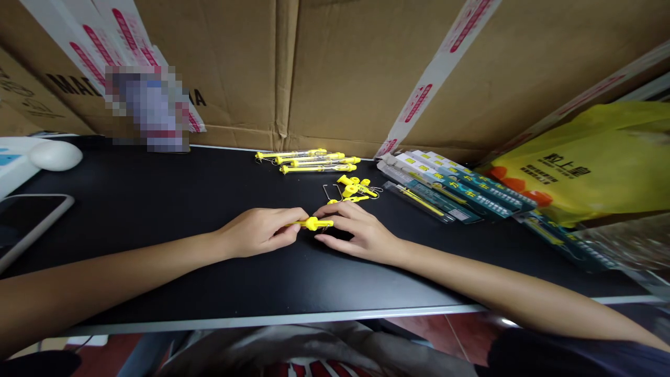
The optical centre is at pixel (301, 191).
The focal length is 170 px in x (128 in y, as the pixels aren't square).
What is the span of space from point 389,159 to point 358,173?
0.076 meters

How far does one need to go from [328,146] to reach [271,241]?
0.327 meters

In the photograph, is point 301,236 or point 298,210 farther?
point 301,236

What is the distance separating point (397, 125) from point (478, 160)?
0.305 metres

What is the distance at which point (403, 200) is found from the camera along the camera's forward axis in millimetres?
341

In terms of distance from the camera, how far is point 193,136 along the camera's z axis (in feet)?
1.241

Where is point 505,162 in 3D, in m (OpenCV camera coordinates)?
(0.461, -0.088, 0.386)

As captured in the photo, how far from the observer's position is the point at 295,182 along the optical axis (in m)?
0.345

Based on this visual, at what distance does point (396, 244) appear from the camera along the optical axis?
0.732ft

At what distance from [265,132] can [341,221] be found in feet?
0.981

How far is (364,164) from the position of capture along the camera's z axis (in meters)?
0.437

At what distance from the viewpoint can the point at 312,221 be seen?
0.688 feet

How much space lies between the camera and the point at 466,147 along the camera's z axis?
0.427 m

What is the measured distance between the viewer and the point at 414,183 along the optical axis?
363 millimetres

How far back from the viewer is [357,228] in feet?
0.690

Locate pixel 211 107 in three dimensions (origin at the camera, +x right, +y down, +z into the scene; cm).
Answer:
(-16.7, -21.0, 31.8)

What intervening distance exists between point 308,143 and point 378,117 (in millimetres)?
158

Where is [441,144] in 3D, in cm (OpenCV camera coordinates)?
(34.4, -15.5, 41.8)

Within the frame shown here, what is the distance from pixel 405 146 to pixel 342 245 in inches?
14.45

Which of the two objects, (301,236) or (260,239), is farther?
(301,236)
